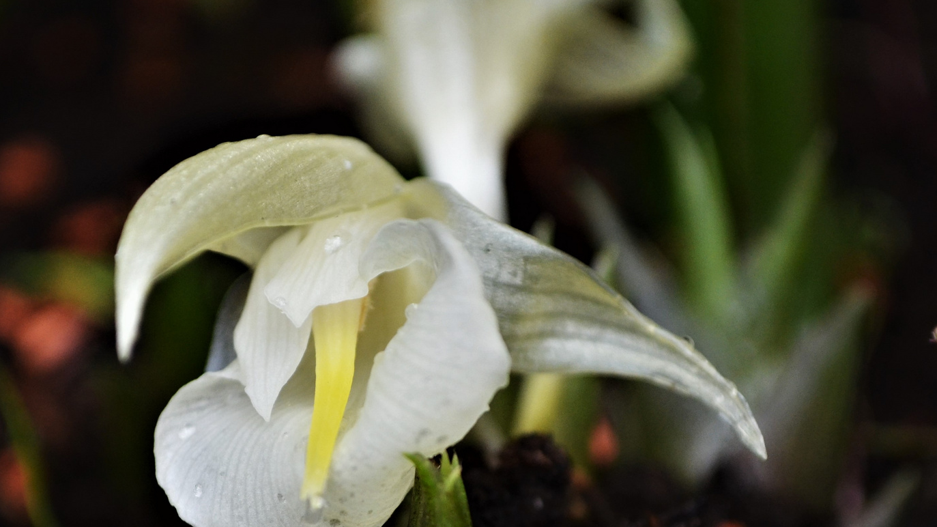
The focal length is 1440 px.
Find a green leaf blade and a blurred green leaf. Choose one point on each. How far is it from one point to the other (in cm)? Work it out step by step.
Green leaf blade: at (699, 217), depth ≈ 19.8 cm
Blurred green leaf: at (24, 452), depth ≈ 18.3 cm
Difference in the image plane ≈ 9.4 cm
Depth difference = 19.8 - 18.3 = 1.5 cm
Total distance = √(difference in the image plane² + depth difference²) = √(9.4² + 1.5²) = 9.5 cm
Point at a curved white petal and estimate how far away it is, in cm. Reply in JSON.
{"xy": [576, 315], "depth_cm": 13.9}
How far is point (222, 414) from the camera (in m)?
0.141
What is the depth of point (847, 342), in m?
0.191
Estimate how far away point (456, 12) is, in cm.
19.7
